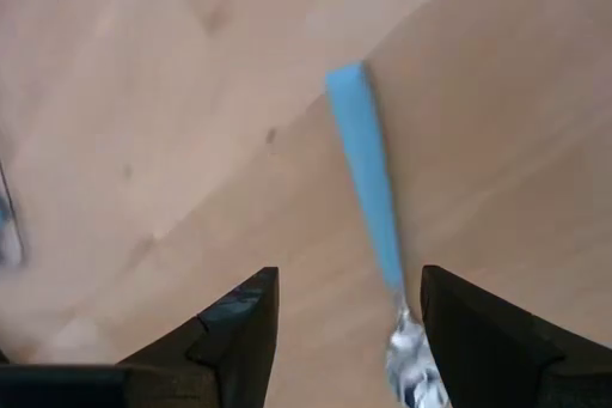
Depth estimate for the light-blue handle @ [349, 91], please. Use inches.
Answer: Close to 6 in.
